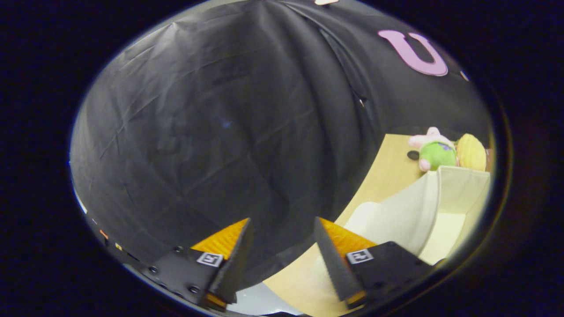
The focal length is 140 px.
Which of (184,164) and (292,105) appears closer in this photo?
(184,164)

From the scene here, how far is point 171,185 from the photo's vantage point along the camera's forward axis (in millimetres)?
349

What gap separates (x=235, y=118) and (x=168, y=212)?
427 millimetres

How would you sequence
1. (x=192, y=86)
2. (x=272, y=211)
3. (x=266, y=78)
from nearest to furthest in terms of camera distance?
(x=192, y=86) → (x=266, y=78) → (x=272, y=211)

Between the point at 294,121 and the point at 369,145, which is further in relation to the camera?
the point at 369,145

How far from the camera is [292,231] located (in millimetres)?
535

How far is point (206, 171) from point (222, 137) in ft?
0.416

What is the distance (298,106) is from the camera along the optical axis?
0.461 m

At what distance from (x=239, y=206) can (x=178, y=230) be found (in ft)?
0.872

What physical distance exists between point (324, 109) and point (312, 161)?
228mm

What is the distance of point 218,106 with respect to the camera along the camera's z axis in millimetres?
376

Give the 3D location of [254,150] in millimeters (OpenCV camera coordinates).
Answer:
(-99, -50, 446)

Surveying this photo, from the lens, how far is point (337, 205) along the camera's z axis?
1.917 ft

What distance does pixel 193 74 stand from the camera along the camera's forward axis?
29.8cm

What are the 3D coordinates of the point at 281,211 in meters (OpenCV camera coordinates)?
(-0.018, 0.198, 0.506)

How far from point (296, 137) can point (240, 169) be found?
220mm

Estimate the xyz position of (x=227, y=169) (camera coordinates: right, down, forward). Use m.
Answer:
(-0.181, 0.019, 0.420)

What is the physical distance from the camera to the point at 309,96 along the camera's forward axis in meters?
0.467

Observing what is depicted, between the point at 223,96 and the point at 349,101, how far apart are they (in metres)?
0.481

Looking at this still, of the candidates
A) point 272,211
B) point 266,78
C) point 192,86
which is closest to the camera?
point 192,86

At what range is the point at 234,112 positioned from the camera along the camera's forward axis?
400mm

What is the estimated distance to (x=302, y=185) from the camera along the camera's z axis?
52.0 centimetres
